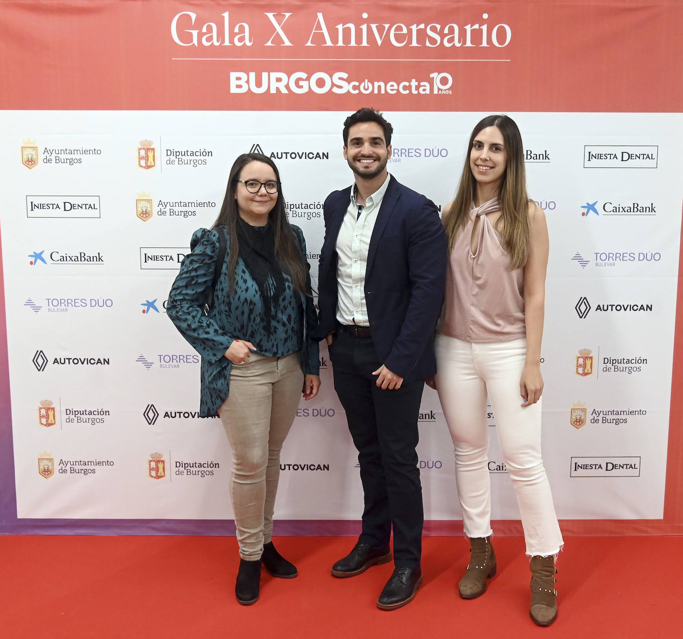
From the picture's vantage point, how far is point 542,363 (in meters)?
2.59

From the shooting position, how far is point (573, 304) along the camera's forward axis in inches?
101

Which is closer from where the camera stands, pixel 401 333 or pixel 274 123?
pixel 401 333

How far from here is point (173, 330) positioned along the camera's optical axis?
2.59m

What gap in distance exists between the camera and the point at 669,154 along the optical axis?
2488 millimetres

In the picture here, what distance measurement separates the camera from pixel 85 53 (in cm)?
245

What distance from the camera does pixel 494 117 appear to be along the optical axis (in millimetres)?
1968

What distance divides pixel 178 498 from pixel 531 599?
167 cm

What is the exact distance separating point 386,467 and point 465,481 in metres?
0.33

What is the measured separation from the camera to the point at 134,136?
2.49 meters

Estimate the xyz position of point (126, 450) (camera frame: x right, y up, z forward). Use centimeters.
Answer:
(-106, -64, 266)

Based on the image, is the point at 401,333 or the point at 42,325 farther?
the point at 42,325

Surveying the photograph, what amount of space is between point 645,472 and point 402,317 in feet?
5.28

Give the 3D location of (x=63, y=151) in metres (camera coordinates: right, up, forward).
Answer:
(-1.28, 0.78, 2.50)

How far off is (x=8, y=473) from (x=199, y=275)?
160 centimetres

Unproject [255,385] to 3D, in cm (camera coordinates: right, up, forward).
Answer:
(-33, -25, 205)

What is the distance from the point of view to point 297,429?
2.66 metres

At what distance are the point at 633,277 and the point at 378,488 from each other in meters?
1.54

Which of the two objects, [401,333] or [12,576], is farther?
[12,576]

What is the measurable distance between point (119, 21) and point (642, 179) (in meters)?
2.49

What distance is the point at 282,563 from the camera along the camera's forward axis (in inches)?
92.0
